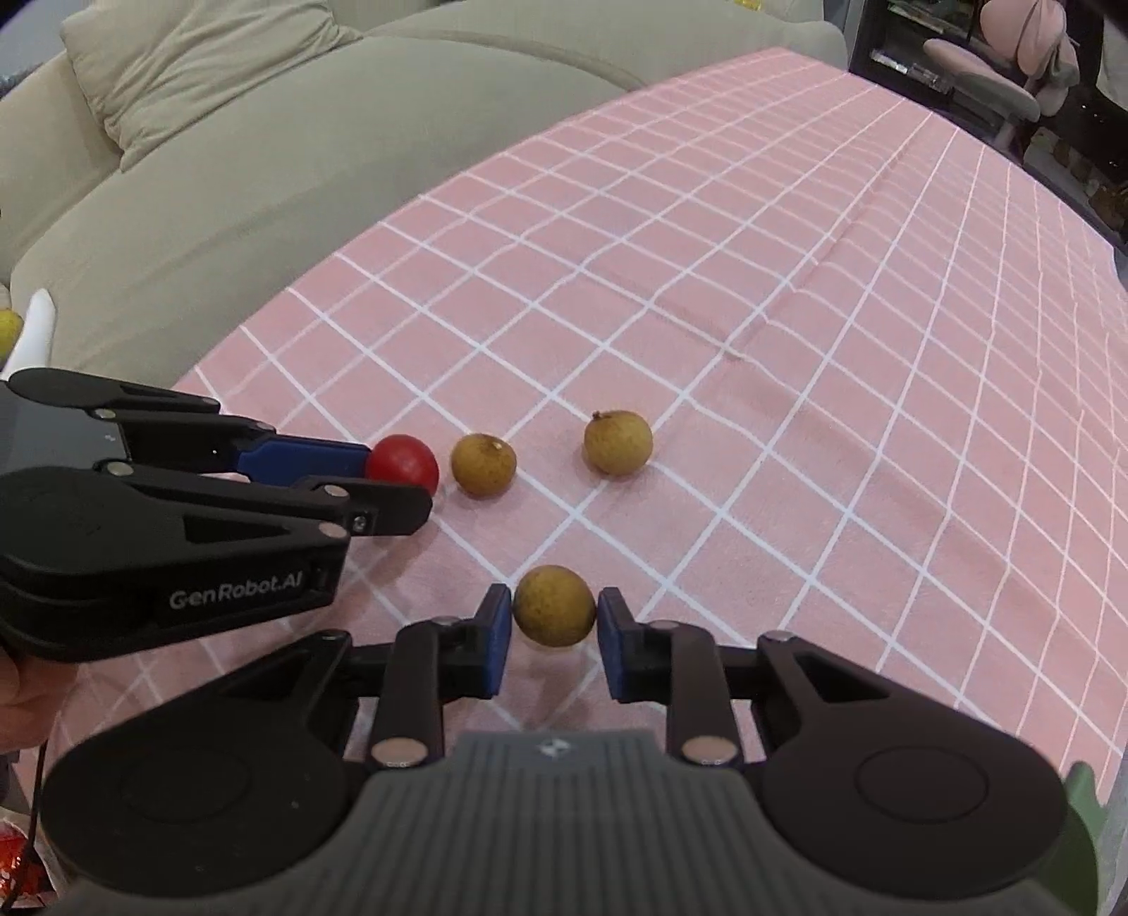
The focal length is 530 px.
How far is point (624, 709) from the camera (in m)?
0.17
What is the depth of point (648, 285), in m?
0.27
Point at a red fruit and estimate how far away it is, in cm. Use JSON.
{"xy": [397, 459], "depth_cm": 19.3}
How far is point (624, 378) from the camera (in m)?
0.24
